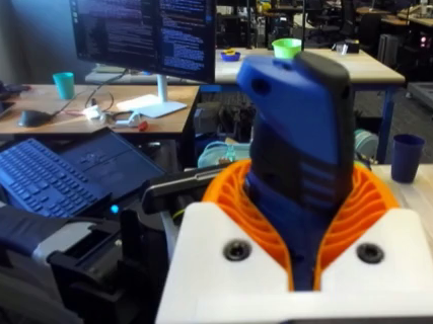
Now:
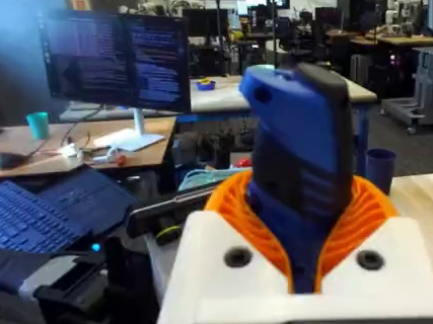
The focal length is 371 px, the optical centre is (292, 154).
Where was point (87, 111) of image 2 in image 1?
[112, 74]
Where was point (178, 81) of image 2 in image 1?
[204, 50]
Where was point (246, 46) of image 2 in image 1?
[274, 18]
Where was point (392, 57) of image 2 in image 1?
[423, 39]
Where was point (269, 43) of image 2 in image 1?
[297, 16]
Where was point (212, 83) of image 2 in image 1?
[237, 54]
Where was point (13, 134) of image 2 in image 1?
[40, 92]
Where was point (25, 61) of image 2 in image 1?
[54, 19]
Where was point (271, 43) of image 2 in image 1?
[299, 16]
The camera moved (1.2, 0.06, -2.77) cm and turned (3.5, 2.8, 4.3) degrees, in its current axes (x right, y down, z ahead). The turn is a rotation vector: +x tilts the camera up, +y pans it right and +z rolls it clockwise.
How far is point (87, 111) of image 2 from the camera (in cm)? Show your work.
In image 1: (112, 74)
Lens distortion: small
With the camera's turn undone = (112, 74) rotated by (-3.5, -2.8, -4.3) degrees = (86, 110)
Parallax in x = 86 - 87 = -1 px, too small to triangulate
Depth ≈ 202.9 cm
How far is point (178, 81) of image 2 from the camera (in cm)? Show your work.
In image 1: (204, 50)
Lens distortion: small
With the camera's turn undone = (204, 50) rotated by (-3.5, -2.8, -4.3) degrees = (179, 80)
Parallax in x = 179 - 178 = 1 px, too small to triangulate
Depth ≈ 150.0 cm
